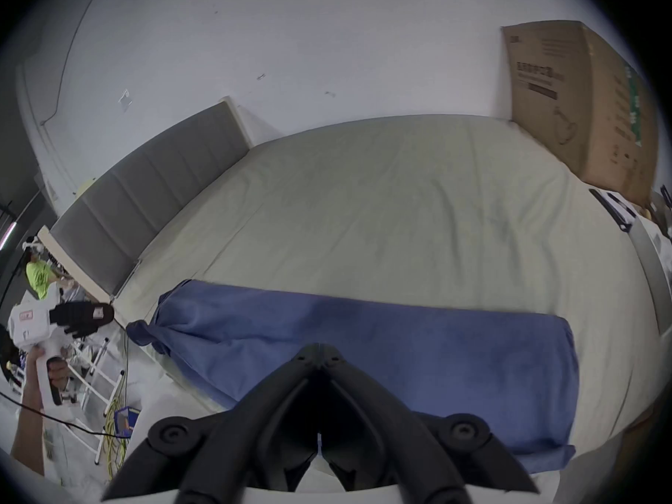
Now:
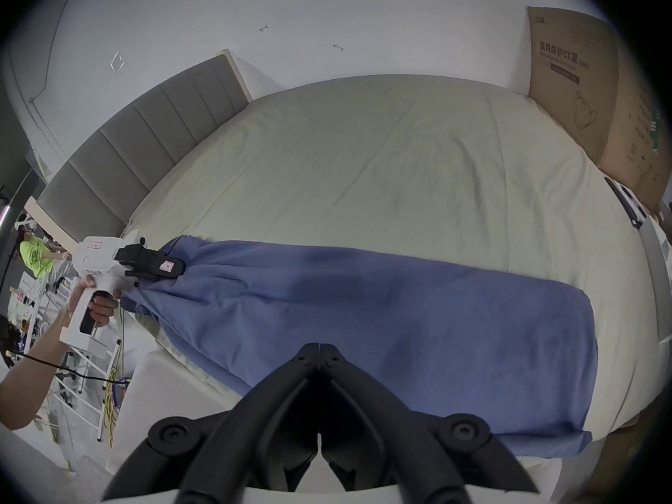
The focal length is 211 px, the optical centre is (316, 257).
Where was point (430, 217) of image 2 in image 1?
[410, 262]
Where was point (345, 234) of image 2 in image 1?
[335, 282]
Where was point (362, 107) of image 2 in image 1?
[353, 156]
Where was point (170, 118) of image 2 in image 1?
[176, 163]
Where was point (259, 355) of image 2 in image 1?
hidden
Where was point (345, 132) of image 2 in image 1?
[337, 184]
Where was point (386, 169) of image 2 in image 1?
[372, 219]
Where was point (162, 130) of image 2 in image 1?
[169, 174]
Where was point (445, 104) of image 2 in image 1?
[429, 146]
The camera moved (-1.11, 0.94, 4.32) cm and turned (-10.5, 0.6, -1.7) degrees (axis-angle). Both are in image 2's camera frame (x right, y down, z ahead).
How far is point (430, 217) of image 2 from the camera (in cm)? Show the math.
Match in image 1: (410, 262)
Lens distortion: too large to triangulate
Estimated depth ≈ 22.8 cm
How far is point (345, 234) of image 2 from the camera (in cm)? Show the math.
Match in image 1: (335, 282)
Lens distortion: small
Without the rotation = (335, 282) rotated by (10.5, -0.6, 1.7) degrees = (333, 244)
Shift in x = 333 - 345 = -12 px
Pixels from centre = 333 - 316 = 17 px
Depth = (focal length × move right - pixels from centre × move ahead) / shift = (211 × (-1.11) - 17 × 4.32) / (-12) = (-234.21 - 73.44) / (-12) = -307.65 / (-12) = 25.6 cm
